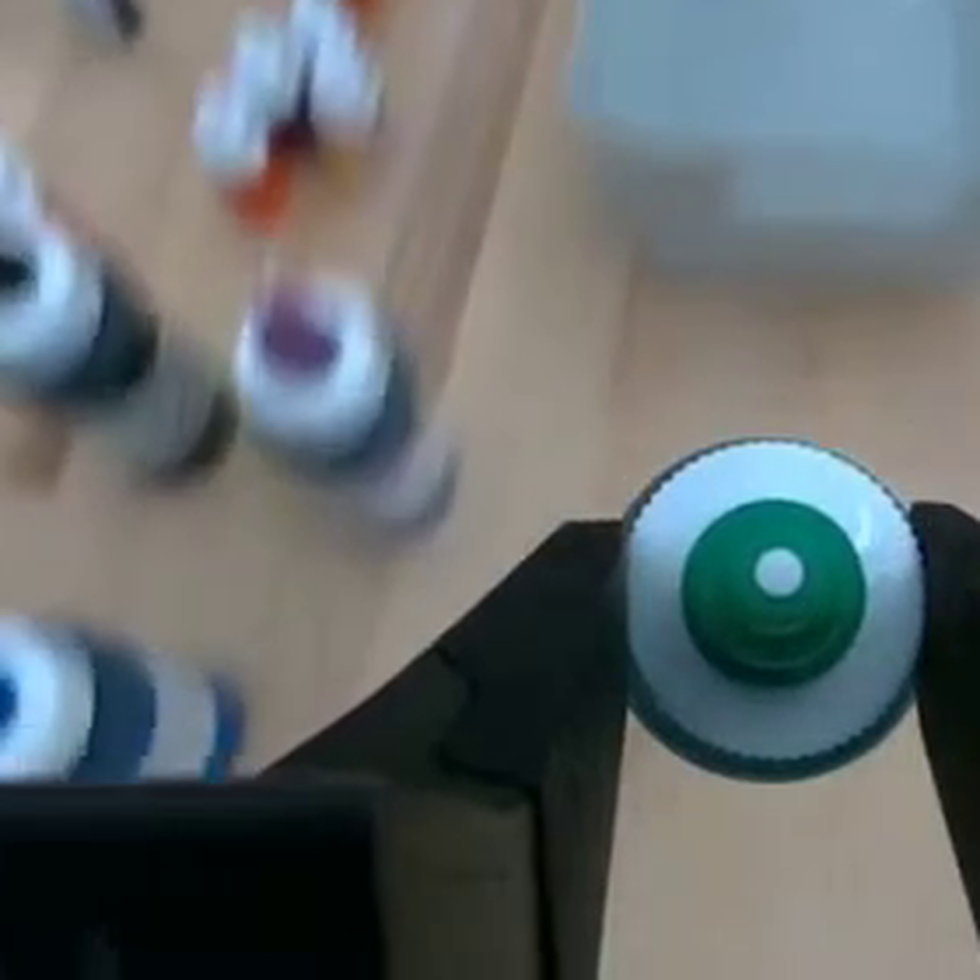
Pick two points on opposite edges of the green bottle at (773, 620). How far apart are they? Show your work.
True span ~ 2.8 cm
Edge pixels: (773, 442), (773, 778)
Apparent span = 778 - 442 = 336 px
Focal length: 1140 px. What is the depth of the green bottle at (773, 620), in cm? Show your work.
Depth = focal length * true span / apparent span = 1140 * 2.8 / 336 = 9.5 cm
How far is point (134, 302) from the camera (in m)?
0.240
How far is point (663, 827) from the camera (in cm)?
27.2
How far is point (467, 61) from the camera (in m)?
0.351
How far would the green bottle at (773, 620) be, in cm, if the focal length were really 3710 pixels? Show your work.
Depth = focal length * true span / apparent span = 3710 * 2.8 / 336 = 30.9 cm
